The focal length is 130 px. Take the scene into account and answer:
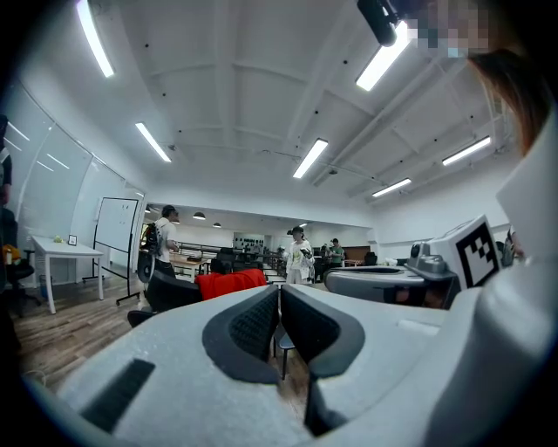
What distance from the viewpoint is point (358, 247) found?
586.3 cm

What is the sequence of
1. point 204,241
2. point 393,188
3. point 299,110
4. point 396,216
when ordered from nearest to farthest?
point 299,110
point 393,188
point 396,216
point 204,241

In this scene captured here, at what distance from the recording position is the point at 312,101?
1.948m

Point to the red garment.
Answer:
(228, 284)

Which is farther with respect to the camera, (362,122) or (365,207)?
(365,207)

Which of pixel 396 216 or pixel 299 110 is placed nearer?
pixel 299 110

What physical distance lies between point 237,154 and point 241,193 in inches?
48.34

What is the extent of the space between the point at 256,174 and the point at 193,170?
2166 mm

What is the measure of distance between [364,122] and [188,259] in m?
4.975

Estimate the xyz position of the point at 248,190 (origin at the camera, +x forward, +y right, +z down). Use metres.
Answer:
(4.164, -0.990, -0.988)

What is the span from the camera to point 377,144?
102.12 inches

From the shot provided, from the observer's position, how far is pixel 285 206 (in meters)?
4.370

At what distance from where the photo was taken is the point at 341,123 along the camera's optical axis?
2.383 m

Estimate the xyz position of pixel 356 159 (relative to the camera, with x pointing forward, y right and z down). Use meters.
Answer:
(3.276, 2.212, -1.779)

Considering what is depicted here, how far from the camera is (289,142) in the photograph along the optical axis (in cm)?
310.2

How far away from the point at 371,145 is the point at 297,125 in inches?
77.14

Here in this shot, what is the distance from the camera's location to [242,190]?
4.113m

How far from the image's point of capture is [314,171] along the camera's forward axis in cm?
427.6
